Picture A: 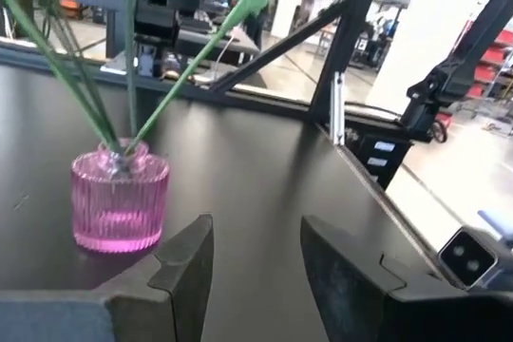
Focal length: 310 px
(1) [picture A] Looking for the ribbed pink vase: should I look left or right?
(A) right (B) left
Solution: B
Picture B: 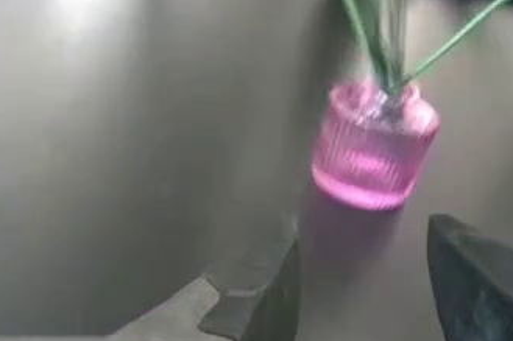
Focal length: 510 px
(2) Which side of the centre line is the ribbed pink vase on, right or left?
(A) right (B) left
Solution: A
